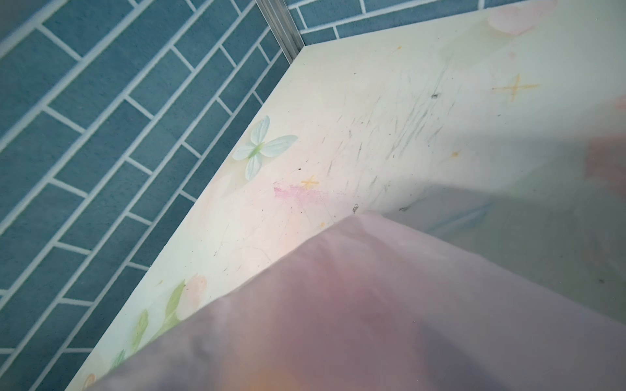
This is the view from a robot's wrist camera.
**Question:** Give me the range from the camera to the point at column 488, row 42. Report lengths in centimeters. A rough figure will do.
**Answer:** 22 cm.

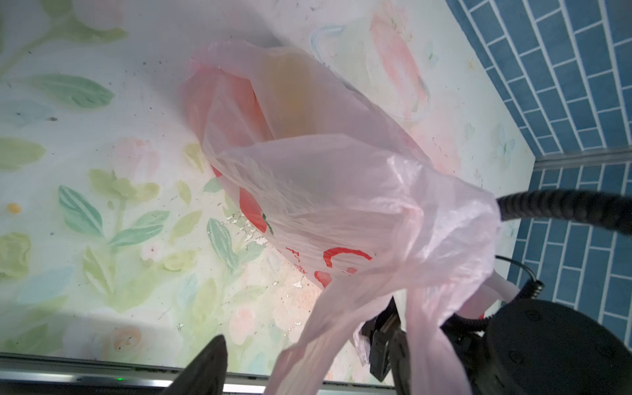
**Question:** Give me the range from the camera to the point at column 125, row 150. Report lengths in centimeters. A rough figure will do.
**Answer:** 22 cm.

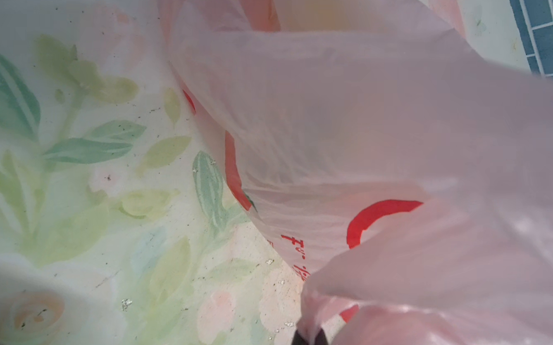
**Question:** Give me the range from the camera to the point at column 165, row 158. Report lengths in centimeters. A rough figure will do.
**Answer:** 23 cm.

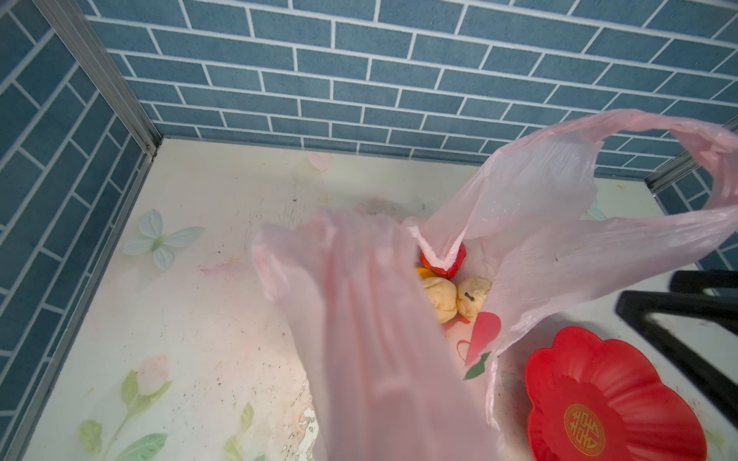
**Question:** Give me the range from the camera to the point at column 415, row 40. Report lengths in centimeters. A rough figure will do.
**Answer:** 41 cm.

